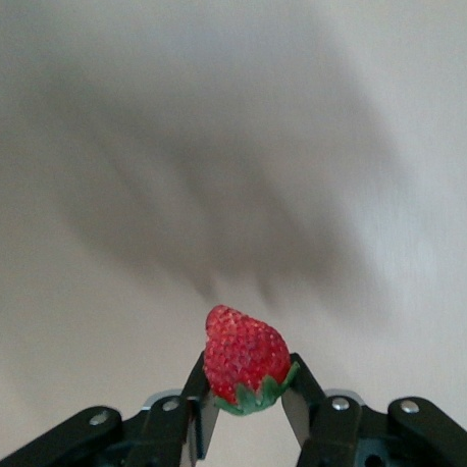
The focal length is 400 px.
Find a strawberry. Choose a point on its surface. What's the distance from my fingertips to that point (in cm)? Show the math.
Where the fingertips would meet: pixel (253, 373), depth ~ 16.4 cm
Strawberry: pixel (249, 368), depth ~ 13.1 cm
Forward = object depth - fingertip depth = 13.1 - 16.4 = -3.3 cm
Right of the fingertips ~ 0.1 cm
Down from the fingertips ~ -1.4 cm
Distance = sqrt(forward**2 + right**2 + down**2) = sqrt((-3.3)**2 + 0.1**2 + (-1.4)**2) = 3.6 cm
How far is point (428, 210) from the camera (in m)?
0.191
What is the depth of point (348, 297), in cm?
20.5
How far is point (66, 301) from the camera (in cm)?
22.4
